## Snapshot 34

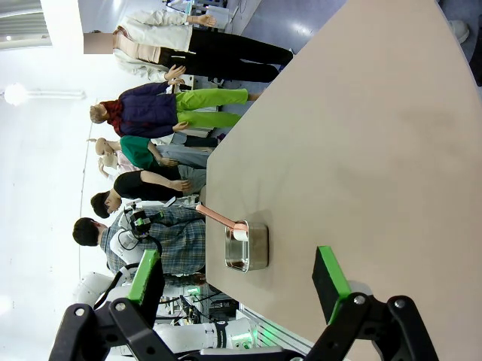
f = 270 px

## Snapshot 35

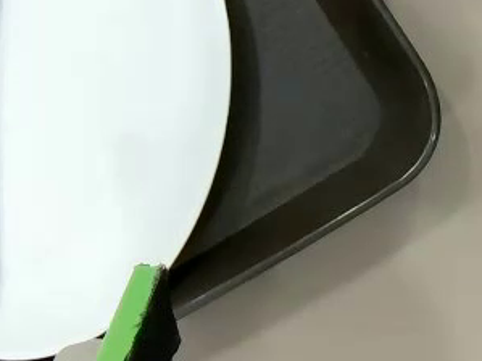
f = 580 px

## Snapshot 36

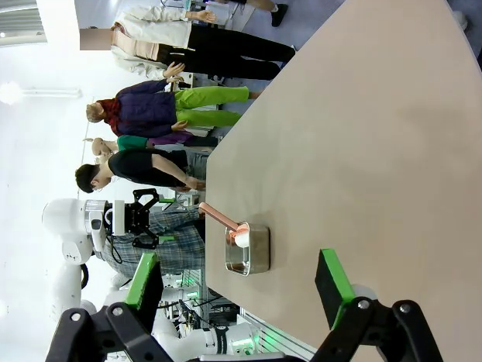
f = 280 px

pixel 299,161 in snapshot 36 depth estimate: 0.54 metres
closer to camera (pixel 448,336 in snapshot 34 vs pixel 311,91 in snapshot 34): pixel 448,336 in snapshot 34
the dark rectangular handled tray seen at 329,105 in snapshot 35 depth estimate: 0.24 metres
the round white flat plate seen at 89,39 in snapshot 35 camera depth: 0.25 metres
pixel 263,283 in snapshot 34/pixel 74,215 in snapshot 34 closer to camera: pixel 263,283 in snapshot 34
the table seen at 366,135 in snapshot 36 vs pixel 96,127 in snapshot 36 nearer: the table seen at 366,135 in snapshot 36
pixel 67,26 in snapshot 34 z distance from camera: 3.35 metres
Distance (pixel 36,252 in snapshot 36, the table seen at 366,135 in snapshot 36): 5.39 metres
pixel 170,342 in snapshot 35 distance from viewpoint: 0.14 metres
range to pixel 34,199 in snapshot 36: 4.09 metres
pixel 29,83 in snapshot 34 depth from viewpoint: 4.10 metres
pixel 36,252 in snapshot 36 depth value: 3.95 metres
